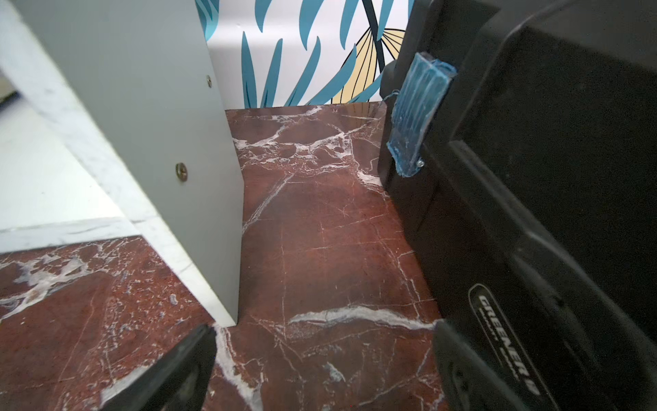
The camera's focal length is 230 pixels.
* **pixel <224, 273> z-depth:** 15.6cm.
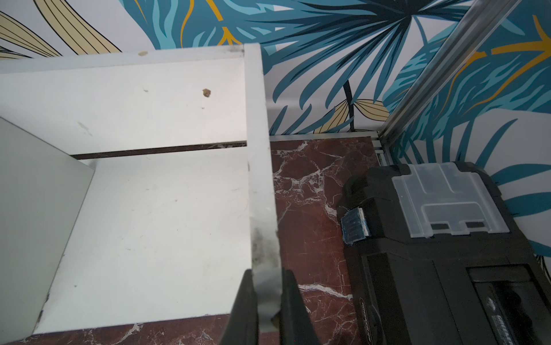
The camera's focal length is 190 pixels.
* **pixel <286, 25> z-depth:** 32.1cm.
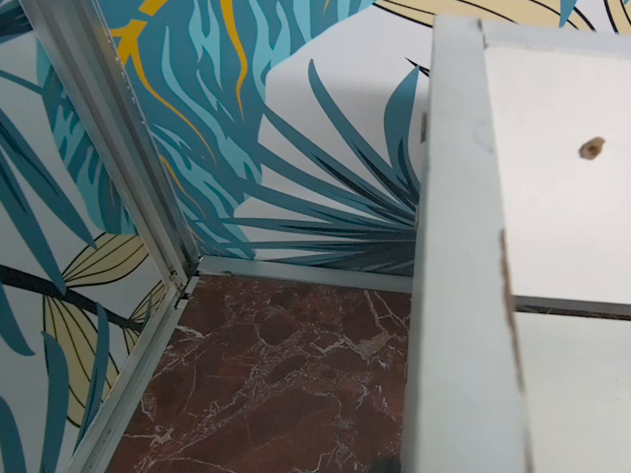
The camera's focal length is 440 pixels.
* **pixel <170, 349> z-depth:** 47.8cm.
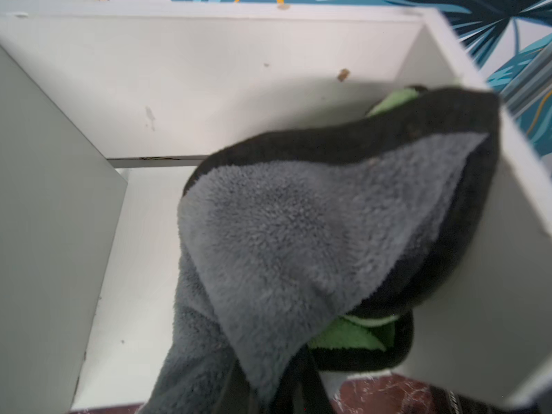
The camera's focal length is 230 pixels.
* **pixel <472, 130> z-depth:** 7.0cm.
